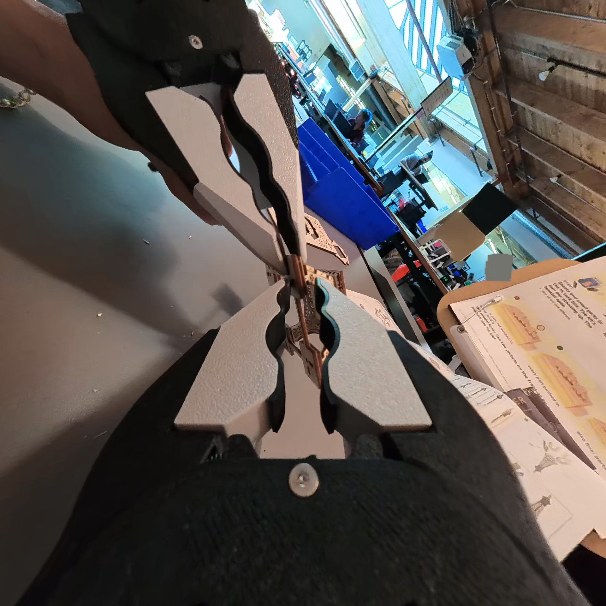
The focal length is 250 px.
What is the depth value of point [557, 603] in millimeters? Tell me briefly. About 39 mm.
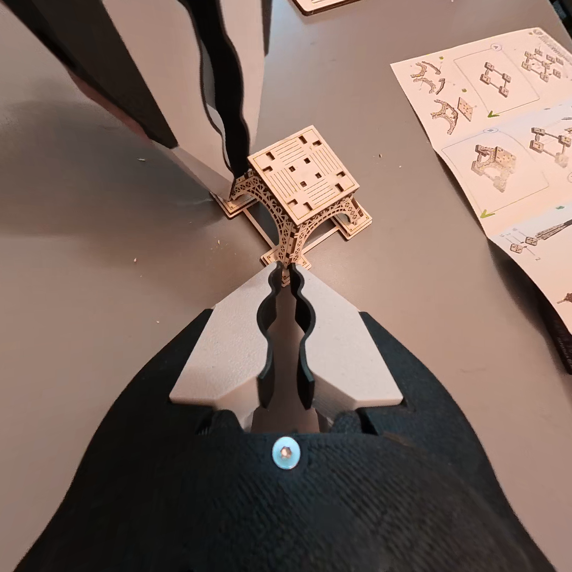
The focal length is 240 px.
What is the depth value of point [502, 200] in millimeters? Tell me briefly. About 188 mm.
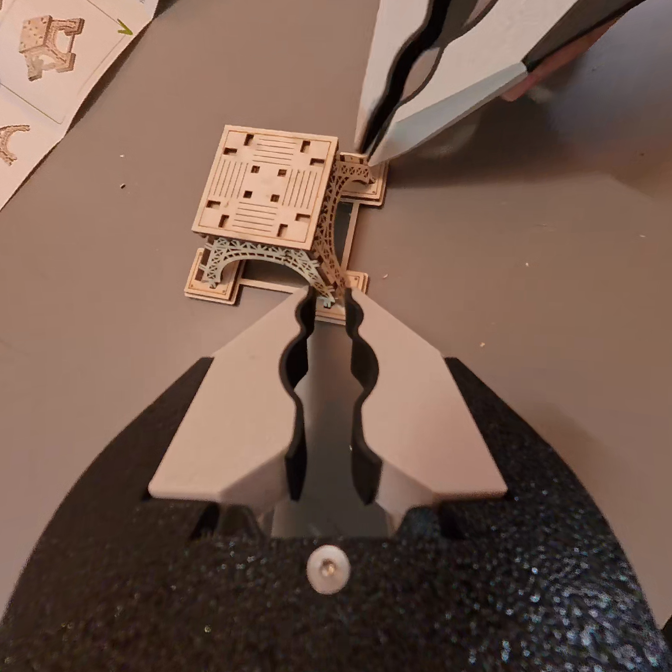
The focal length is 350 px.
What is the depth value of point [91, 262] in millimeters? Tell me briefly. About 177 mm.
